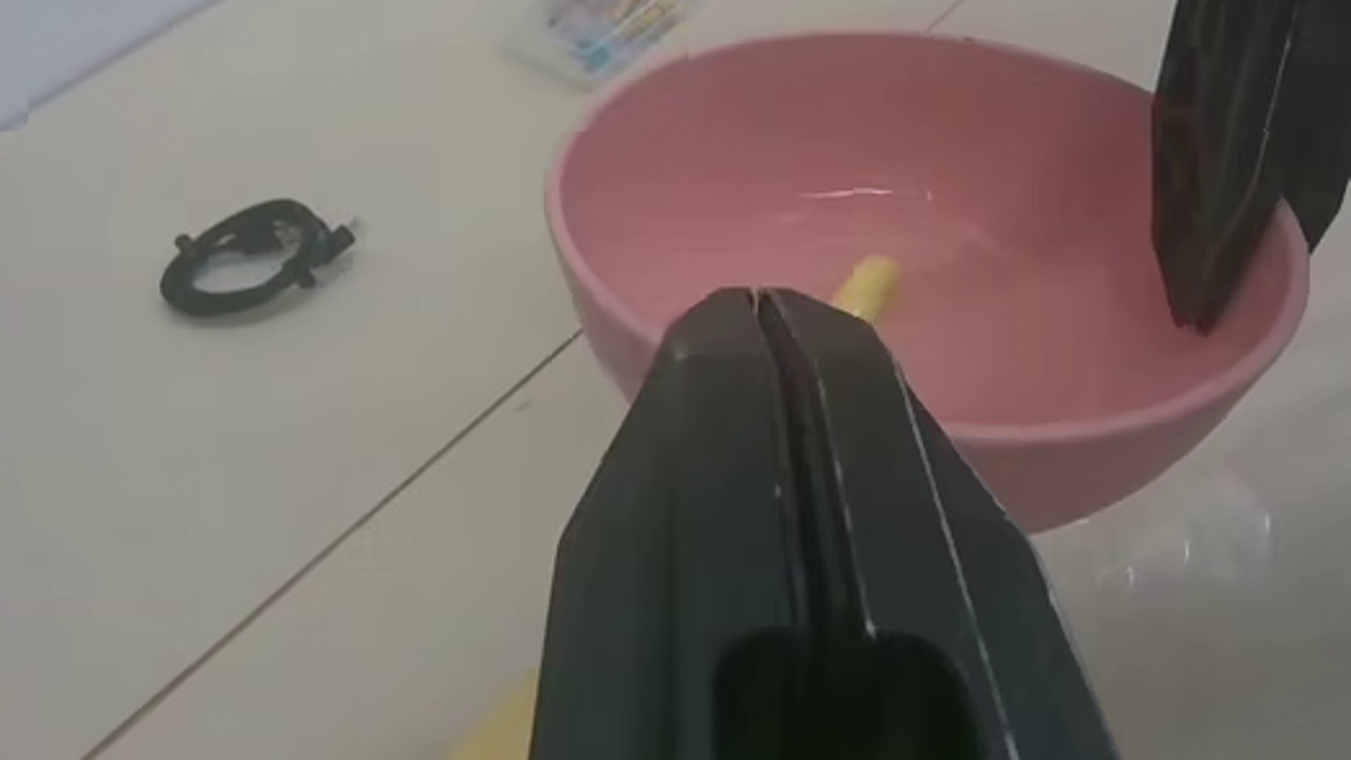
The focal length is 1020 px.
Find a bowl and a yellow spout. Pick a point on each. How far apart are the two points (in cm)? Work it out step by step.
Bowl: pixel (947, 258), depth: about 23.1 cm
Yellow spout: pixel (865, 284), depth: about 21.4 cm
Offset across the image: about 2.2 cm
Depth offset = 23.1 - 21.4 = 1.7 cm
Straight-line distance = sqrt(offset across the image^2 + depth offset^2) = sqrt(2.2^2 + 1.7^2) = 2.8 cm
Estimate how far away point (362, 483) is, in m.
0.35
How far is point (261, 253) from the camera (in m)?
0.42
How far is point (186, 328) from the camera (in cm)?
41.0
